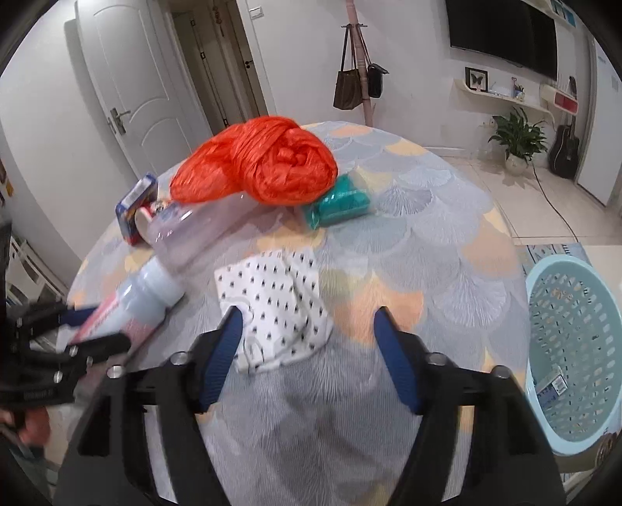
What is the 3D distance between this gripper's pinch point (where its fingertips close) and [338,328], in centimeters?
2.4

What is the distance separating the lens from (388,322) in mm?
100

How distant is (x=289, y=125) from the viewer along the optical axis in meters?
0.191

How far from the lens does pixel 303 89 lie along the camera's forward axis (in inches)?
56.09

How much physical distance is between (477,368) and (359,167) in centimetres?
22.2

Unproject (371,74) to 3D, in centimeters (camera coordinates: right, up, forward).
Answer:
(35.6, 104.2, 107.7)

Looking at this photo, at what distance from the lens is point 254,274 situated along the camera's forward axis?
0.175 meters

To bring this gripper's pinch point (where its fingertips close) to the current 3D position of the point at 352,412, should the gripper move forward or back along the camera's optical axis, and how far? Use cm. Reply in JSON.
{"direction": "back", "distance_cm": 2.3}

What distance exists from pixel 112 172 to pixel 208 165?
1.538m

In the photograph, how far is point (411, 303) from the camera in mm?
143

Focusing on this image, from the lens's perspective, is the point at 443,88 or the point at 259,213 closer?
the point at 259,213

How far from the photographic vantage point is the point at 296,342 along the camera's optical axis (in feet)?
0.471

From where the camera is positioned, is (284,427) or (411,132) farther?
(411,132)

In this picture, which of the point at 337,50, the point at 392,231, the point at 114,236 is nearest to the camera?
the point at 392,231

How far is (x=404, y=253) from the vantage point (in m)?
0.168

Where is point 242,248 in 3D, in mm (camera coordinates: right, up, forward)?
(-59, 4, 202)

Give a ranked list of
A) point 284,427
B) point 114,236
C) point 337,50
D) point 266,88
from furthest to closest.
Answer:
point 266,88 > point 337,50 > point 114,236 > point 284,427

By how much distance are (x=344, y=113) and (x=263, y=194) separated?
1692 millimetres

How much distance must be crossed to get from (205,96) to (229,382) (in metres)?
3.524

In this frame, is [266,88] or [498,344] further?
[266,88]

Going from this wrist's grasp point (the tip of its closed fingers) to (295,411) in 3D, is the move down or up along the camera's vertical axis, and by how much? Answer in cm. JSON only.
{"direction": "down", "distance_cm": 5.1}

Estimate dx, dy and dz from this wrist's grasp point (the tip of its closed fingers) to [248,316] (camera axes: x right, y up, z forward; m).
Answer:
(-0.043, -0.006, 0.025)

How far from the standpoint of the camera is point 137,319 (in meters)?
0.138

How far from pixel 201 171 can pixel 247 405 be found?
0.182m

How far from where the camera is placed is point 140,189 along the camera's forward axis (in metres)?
0.204

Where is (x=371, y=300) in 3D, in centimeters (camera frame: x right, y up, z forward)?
(4.0, -3.1, 15.2)

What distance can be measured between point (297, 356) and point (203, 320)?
0.078m
